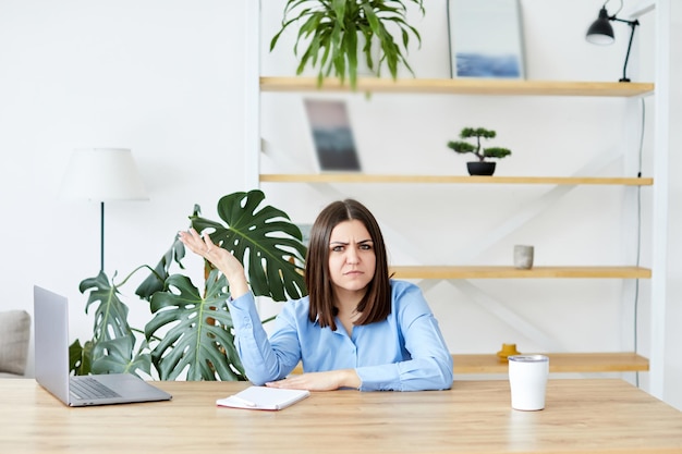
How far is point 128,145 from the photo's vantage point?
3836mm

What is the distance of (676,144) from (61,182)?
8.57 feet

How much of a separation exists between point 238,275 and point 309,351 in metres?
0.34

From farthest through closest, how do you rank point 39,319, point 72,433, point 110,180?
1. point 110,180
2. point 39,319
3. point 72,433

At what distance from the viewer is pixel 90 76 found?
383 centimetres

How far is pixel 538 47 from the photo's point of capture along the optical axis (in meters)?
3.89

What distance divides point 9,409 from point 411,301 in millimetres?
973

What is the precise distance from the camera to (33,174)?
3.84 m

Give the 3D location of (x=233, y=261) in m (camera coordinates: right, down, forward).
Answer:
(-0.25, 0.08, 2.08)

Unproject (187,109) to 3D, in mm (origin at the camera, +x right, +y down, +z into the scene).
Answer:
(-653, -502, 3848)

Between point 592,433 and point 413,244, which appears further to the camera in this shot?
point 413,244

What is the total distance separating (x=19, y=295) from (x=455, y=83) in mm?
2040

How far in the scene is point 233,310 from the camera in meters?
2.10

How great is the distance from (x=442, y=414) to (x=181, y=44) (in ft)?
8.32

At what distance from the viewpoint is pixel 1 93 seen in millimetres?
3826

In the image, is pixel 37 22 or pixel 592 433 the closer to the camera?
pixel 592 433

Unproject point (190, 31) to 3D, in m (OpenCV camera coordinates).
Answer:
(-0.64, -0.84, 3.84)

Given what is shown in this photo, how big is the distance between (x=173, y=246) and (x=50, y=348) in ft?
3.53

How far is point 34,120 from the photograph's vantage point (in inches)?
151

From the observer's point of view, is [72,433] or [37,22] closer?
[72,433]

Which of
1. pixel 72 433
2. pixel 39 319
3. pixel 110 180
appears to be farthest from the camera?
pixel 110 180

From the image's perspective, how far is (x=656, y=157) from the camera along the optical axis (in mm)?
3586

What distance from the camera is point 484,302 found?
3850mm
